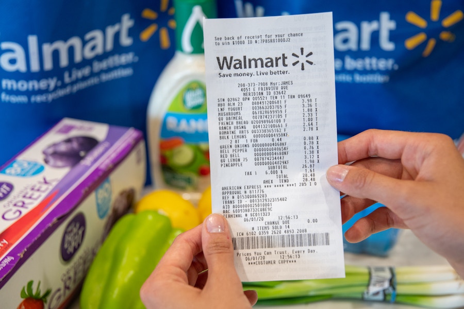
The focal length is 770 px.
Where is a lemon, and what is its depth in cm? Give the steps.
Position in the image: (170, 208)
Edge pixels: (143, 196), (200, 221)
Apparent size = sqrt((200 - 143)**2 + (221 - 196)**2) = 62 px
True size ~ 5.4 cm
Depth = focal length * true size / apparent size = 770 * 5.4 / 62 = 67.1 cm
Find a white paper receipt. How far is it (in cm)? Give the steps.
Position in the image: (276, 142)
Edge pixels: (263, 17), (288, 278)
Apparent size = sqrt((288 - 263)**2 + (278 - 17)**2) = 262 px
True size ~ 17.3 cm
Depth = focal length * true size / apparent size = 770 * 17.3 / 262 = 50.8 cm
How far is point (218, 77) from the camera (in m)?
0.50
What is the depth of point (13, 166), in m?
0.63
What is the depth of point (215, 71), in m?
0.50
